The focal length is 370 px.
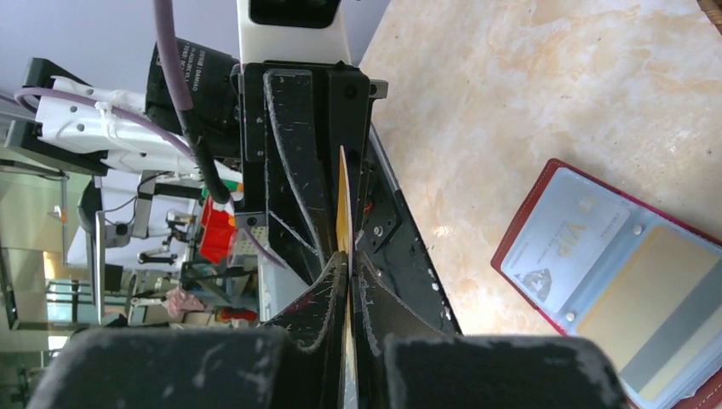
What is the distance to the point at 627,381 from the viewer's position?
21.1 centimetres

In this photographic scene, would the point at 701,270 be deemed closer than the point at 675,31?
Yes

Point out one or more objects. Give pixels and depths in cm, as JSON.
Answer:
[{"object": "gold-tan striped card", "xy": [656, 316], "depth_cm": 20.5}, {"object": "white card", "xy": [566, 243], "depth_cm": 25.9}]

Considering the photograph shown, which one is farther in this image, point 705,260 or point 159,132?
point 159,132

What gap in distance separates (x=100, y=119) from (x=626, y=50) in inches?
17.42

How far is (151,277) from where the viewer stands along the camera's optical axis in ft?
10.262

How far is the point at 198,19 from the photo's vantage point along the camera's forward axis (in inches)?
23.97

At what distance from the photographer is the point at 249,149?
19.2cm

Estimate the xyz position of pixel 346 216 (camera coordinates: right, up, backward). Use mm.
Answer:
(-6, -4, -157)

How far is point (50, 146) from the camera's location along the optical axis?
14.23 inches

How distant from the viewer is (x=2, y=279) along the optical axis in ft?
9.119

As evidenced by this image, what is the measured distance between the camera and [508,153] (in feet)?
1.083

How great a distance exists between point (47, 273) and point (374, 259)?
3.536 meters

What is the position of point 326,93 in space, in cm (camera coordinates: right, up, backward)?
(-1.7, 5.6, -18.1)

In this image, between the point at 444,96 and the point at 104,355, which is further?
the point at 444,96

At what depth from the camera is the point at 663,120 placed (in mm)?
227

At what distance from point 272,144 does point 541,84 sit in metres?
0.245

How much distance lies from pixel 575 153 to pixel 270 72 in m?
0.230
